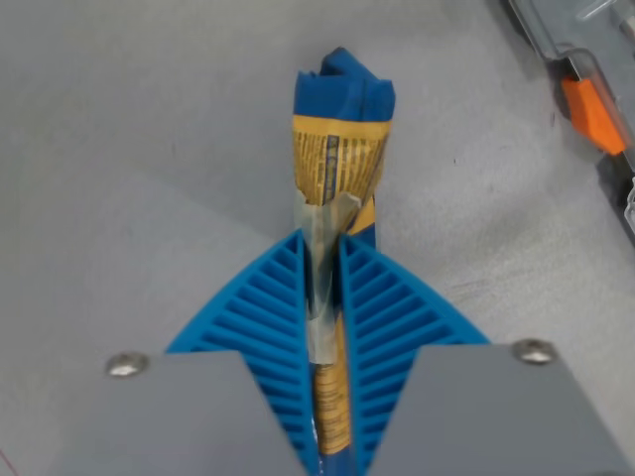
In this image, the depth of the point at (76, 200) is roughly 8.4 inches.
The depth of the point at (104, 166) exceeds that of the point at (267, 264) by 2.9 inches.
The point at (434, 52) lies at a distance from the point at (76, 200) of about 5.2 inches.
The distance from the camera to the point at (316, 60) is 7.6 inches.
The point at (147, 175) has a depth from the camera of 8.2 inches.
